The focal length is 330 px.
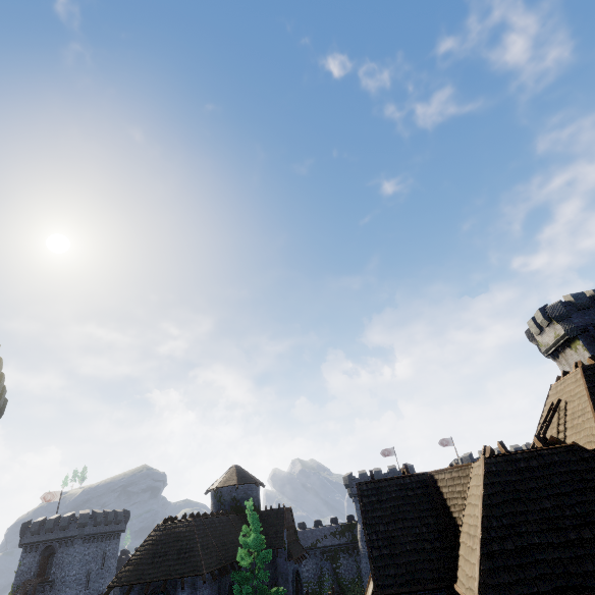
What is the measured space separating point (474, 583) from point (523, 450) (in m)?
4.59

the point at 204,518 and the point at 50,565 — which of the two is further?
the point at 50,565

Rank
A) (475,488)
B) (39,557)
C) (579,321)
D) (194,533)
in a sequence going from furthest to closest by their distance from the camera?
(39,557) > (579,321) > (194,533) > (475,488)

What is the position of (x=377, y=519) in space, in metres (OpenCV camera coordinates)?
(3.06, 8.49, 12.71)

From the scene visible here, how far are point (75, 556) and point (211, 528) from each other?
127 feet

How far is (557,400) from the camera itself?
15227 mm

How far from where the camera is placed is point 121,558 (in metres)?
59.2

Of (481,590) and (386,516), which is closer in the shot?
(481,590)

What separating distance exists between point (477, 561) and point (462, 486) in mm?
3832

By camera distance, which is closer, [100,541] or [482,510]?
[482,510]

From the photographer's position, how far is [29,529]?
51387 mm

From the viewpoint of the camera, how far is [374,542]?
39.5 ft

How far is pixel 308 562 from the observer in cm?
5407

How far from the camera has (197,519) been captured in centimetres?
2611

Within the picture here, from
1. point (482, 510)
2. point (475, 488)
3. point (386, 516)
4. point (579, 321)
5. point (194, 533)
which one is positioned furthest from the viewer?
point (579, 321)

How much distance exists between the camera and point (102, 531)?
5350 centimetres

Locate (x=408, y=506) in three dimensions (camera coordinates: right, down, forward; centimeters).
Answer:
(427, 809, 1283)

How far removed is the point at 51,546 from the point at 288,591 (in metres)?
44.2

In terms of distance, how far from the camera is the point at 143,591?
2259cm

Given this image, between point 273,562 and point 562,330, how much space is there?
122 feet

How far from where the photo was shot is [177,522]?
25.6 metres

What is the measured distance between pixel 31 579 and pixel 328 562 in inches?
1736

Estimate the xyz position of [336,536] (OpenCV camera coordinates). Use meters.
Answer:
(6.42, 39.38, 54.67)
